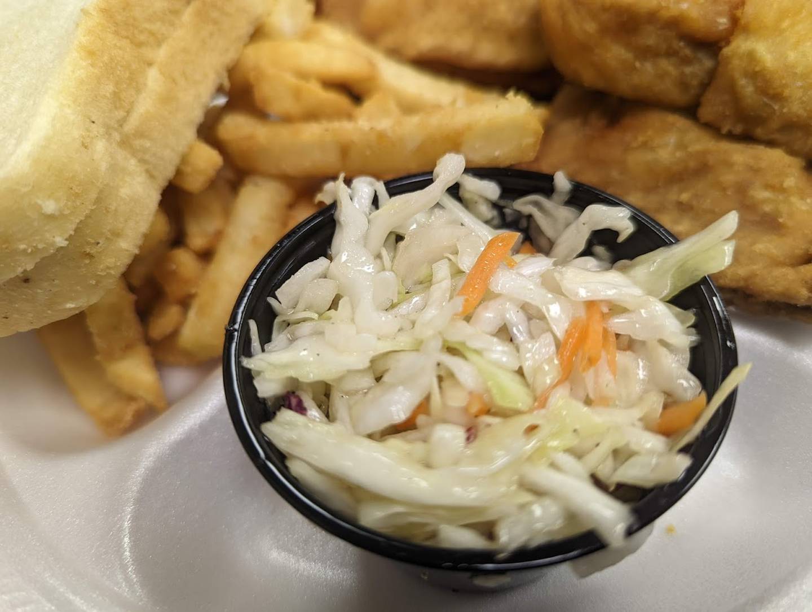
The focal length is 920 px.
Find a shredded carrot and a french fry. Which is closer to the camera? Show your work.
Shredded carrot: pixel (566, 356), depth ≈ 12.8 cm
French fry: pixel (384, 141), depth ≈ 16.6 cm
Comparison: 12.8 < 16.6
Closer: shredded carrot
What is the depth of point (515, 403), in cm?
12.4
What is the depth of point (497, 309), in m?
0.133
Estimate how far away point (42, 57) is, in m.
0.159
